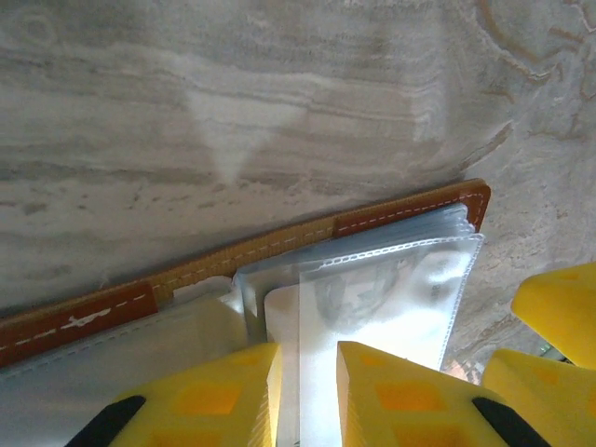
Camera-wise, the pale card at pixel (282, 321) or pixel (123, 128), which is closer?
Comparing the pale card at pixel (282, 321) with pixel (123, 128), the nearer to the camera is pixel (123, 128).

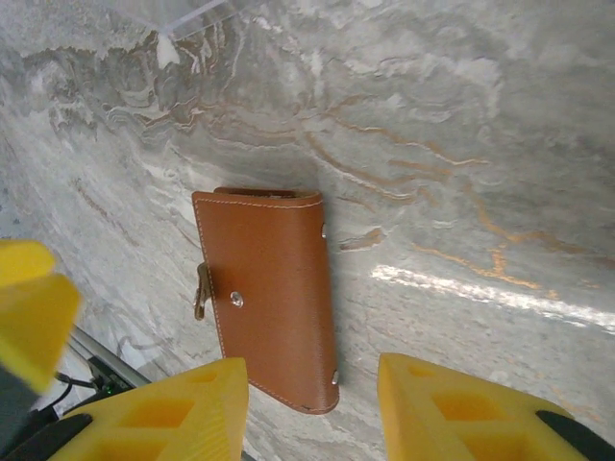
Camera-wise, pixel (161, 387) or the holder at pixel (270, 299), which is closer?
Comparing pixel (161, 387) with the holder at pixel (270, 299), the nearer to the camera is pixel (161, 387).

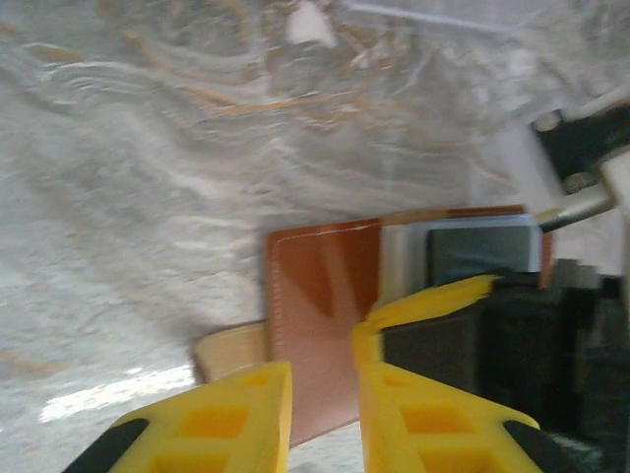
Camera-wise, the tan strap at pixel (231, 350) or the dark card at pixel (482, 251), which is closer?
Comparing the tan strap at pixel (231, 350) with the dark card at pixel (482, 251), the nearer to the camera is the tan strap.

